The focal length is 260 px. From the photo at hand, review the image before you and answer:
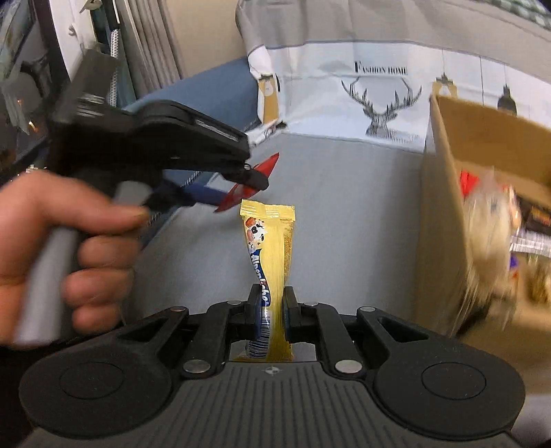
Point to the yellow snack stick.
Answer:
[272, 248]

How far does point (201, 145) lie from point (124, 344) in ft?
0.358

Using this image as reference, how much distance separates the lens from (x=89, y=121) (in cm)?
9.1

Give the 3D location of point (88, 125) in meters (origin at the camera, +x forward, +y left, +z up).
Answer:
(0.091, 0.088, 0.051)

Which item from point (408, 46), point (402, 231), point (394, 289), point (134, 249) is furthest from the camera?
point (408, 46)

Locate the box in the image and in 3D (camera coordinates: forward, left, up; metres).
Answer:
(444, 221), at (0.166, -0.132, 0.008)

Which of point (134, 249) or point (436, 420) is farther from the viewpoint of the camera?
point (134, 249)

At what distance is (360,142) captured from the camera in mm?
456

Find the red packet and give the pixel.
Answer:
[270,163]

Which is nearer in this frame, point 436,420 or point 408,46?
point 436,420

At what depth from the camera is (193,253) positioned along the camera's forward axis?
0.312 meters

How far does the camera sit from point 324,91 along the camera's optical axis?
1.780ft

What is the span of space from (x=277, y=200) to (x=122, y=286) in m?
0.274

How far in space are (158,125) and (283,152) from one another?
1.240 feet

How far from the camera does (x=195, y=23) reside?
686mm

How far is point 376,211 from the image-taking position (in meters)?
0.321

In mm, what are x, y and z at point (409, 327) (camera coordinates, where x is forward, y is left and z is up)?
(72, -45, -32)

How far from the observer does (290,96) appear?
0.581 meters

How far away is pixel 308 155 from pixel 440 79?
1.219 ft

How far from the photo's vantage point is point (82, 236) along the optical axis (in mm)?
108
